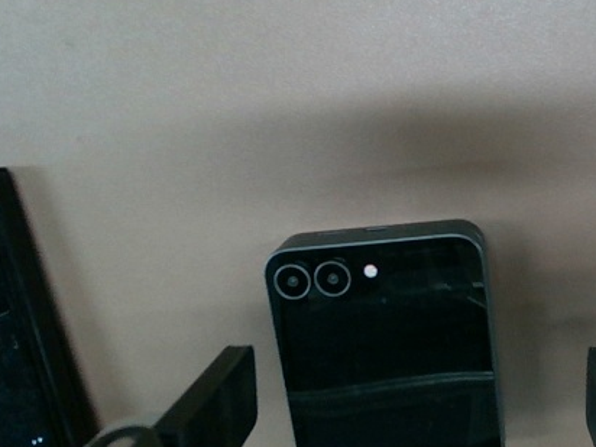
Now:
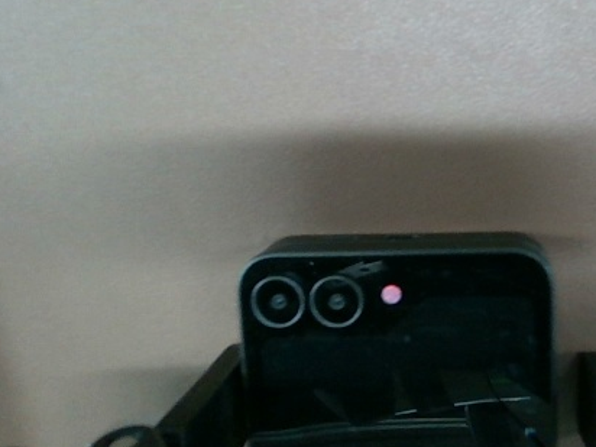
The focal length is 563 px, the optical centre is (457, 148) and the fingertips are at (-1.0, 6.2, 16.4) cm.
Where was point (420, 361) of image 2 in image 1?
[395, 318]
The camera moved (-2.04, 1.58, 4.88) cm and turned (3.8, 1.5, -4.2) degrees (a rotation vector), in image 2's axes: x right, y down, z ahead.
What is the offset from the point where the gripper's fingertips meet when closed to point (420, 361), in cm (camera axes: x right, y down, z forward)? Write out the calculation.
In image 1: (395, 318)
Lens distortion: small
Corrected for the turn = (395, 318) rotated by (-3.8, -1.5, 4.2) degrees = (364, 355)
Shift in x = 364 - 420 = -56 px
Pixels from centre = 364 - 457 = -93 px
Depth = (focal length × move right - pixels from centre × move ahead) / shift = (563 × (-2.04) - (-93) × 4.88) / (-56) = (-1148.52 - (-453.84)) / (-56) = -694.68 / (-56) = 12.4 cm
Right of the camera = (x - centre x) × depth / focal length = (420 - 457) × 12.4 / 563 = -0.8 cm
Down from the camera = (y - centre y) × depth / focal length = (361 - 148) × 12.4 / 563 = 4.7 cm
From the fingertips = (right, down, depth) - fingertips = (-0.8, 4.7, 12.4) - (-1.0, 6.2, 16.4) = (0.2, -1.5, -4.0) cm
Between the fingers? no
